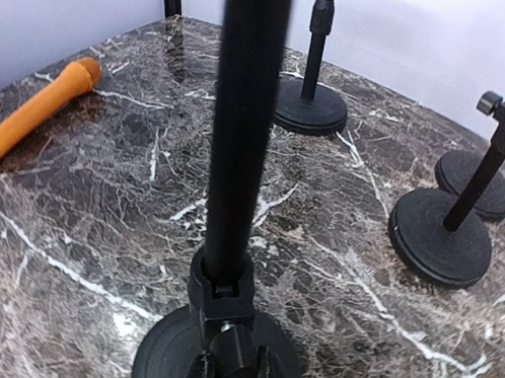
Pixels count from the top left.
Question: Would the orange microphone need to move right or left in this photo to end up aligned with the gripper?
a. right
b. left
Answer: a

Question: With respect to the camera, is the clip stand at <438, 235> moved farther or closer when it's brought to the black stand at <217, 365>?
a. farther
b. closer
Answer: b

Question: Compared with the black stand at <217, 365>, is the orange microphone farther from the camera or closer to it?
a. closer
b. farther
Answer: b

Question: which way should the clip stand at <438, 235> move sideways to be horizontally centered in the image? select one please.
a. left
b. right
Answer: a

